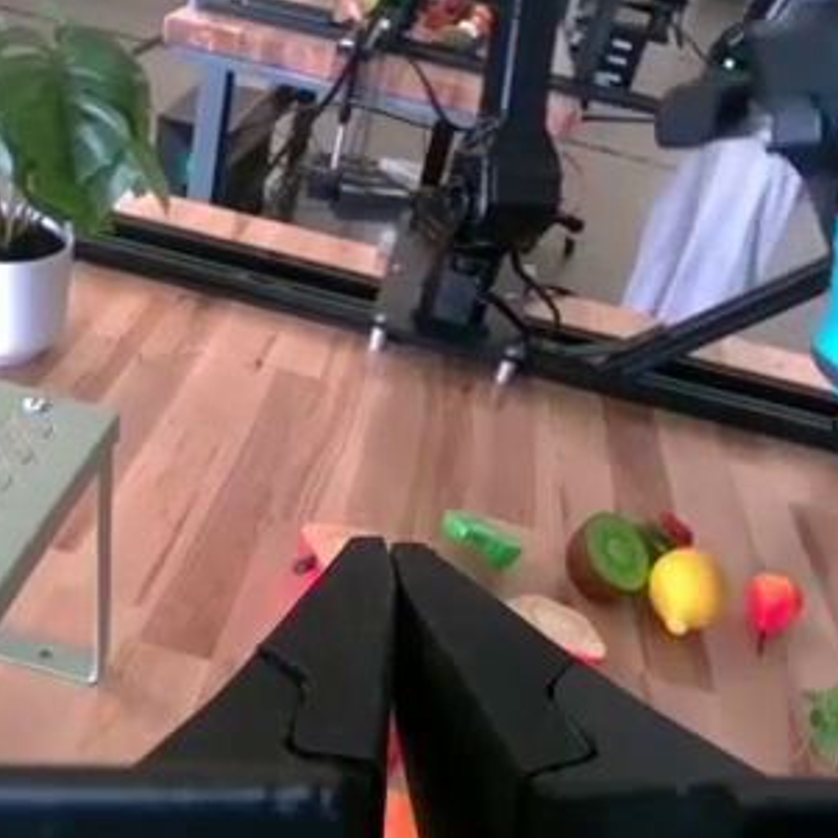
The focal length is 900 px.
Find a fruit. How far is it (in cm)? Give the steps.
Location: (683, 574)
Opposite edges: (686, 549), (686, 630)
Size in pixels = 630 − 549 = 81 px
Physical size ≈ 4.7 cm
Depth = focal length × physical size ÷ size in pixels = 900 × 4.7 ÷ 81 = 52.2 cm
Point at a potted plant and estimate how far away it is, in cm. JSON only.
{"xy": [9, 151], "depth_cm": 48.7}
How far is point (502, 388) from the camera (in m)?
0.73
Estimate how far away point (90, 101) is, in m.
0.51
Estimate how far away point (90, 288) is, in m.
0.75
